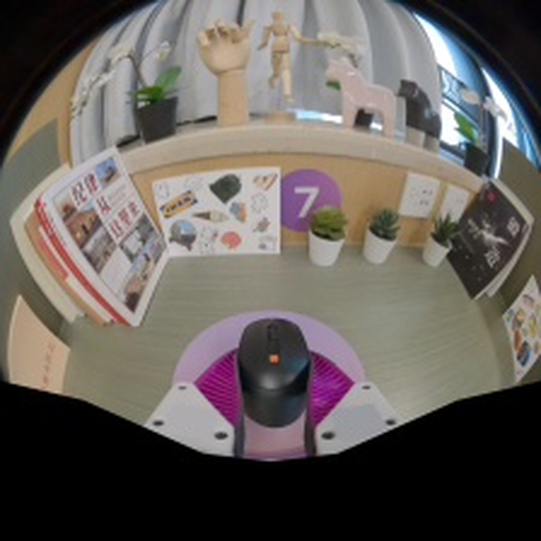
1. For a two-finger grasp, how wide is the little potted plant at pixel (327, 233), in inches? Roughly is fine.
approx. 2 in
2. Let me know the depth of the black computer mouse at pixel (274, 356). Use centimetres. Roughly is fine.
approx. 12 cm
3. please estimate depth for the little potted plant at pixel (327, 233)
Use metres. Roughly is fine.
approx. 0.31 m
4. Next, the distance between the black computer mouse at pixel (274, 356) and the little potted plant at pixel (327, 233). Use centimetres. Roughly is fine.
approx. 24 cm
